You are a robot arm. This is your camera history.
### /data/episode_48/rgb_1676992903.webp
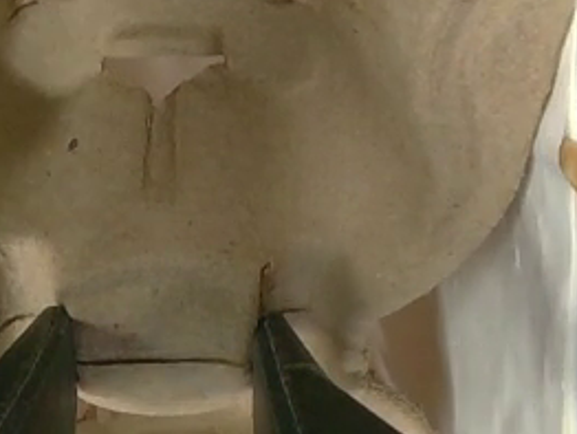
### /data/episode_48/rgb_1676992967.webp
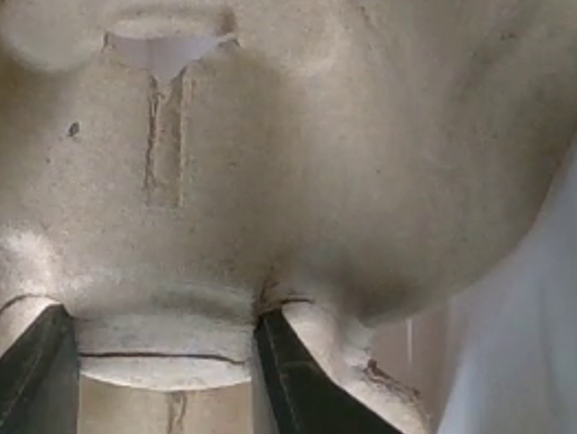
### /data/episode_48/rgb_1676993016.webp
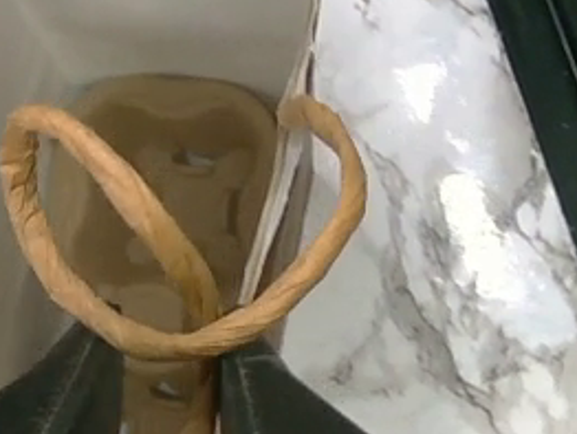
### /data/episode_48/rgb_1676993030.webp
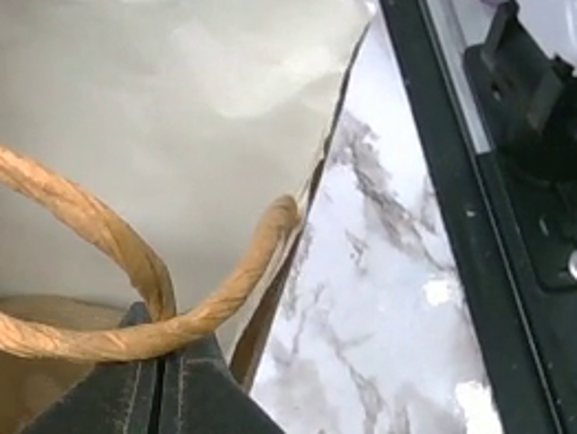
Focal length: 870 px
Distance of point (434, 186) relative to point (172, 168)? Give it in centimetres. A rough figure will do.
39

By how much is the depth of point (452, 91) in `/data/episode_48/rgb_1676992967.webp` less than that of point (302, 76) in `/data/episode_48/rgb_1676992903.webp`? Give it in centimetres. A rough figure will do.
2

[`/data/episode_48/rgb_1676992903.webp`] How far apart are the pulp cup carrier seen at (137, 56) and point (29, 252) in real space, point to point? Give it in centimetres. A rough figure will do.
4

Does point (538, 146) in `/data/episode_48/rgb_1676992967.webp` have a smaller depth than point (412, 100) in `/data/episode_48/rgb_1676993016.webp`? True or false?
True

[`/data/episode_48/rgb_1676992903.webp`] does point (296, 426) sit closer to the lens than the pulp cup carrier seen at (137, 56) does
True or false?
True

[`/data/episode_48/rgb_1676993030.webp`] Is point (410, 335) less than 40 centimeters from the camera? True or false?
False

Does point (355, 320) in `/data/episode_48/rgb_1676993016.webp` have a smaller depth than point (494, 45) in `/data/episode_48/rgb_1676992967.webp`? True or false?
False

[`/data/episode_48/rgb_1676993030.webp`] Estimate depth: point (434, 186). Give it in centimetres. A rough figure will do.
62

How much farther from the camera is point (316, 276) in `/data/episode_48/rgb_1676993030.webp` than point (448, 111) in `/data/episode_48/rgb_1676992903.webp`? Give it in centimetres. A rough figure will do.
46

